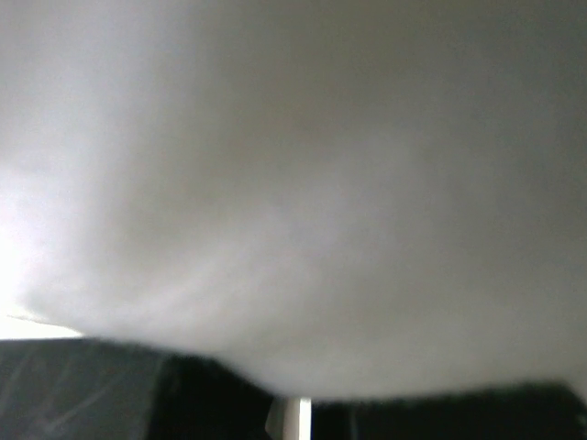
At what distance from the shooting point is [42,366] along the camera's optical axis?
0.112 ft

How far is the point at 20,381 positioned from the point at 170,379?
0.038 ft

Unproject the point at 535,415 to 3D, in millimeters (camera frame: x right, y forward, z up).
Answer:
(18, 28, -15)

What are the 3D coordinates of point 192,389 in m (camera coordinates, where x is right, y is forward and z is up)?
(-0.010, 0.038, -0.016)

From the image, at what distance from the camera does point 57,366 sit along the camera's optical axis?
1.34 inches

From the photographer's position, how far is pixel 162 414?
3.2 cm

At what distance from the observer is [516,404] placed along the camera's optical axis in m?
0.029

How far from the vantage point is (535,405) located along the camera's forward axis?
29 millimetres

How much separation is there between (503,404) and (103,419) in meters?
0.031

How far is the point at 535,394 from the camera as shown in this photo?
0.030 metres

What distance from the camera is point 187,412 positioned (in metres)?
0.037

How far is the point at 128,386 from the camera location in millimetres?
32

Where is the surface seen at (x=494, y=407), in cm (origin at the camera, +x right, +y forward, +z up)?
(1.6, 2.9, -1.4)

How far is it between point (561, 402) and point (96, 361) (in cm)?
3.8

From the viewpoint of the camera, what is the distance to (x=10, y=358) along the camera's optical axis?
0.114 ft
